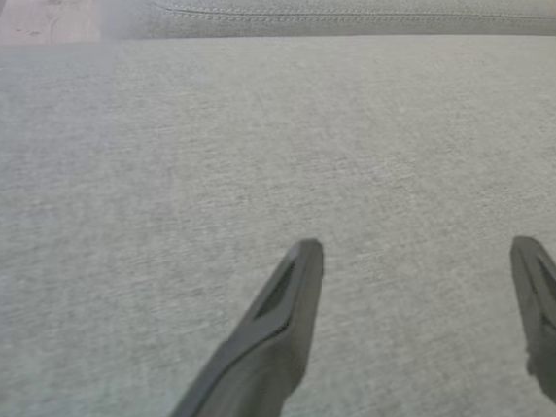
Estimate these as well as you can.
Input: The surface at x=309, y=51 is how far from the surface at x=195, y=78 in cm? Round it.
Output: 7 cm
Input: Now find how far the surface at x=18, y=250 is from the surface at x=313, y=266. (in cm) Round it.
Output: 10 cm
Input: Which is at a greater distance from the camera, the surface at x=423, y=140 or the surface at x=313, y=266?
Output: the surface at x=423, y=140
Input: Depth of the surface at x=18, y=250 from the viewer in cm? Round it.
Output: 16 cm
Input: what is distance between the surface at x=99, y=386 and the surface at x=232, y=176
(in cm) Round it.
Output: 8 cm
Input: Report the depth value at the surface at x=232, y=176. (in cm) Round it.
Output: 19 cm
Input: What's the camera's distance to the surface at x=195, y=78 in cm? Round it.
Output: 25 cm
